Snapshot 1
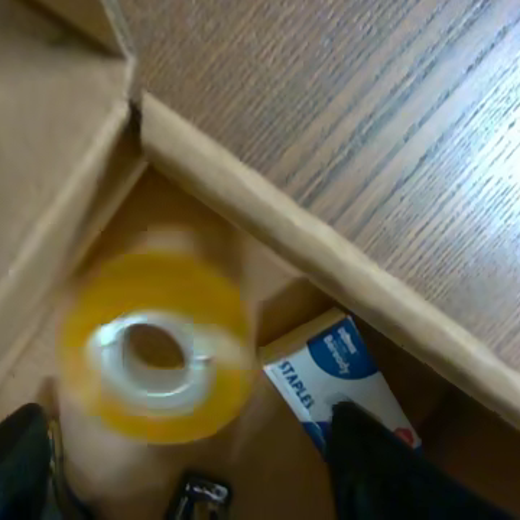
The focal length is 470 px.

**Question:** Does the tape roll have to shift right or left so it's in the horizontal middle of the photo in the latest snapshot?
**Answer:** Right.

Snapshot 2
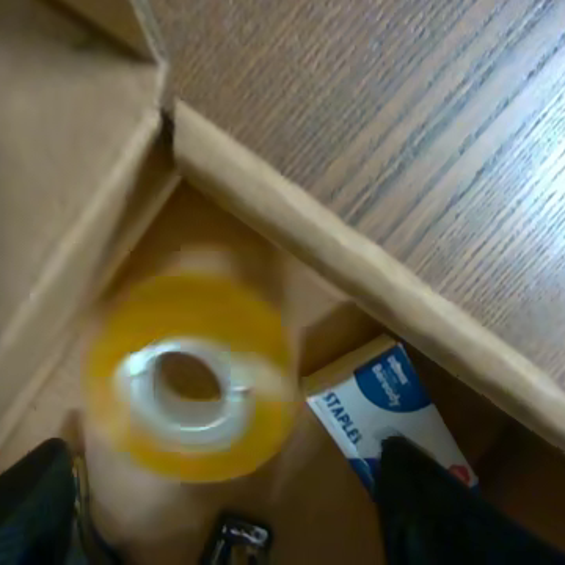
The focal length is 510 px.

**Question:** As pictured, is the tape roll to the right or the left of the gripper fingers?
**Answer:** Left.

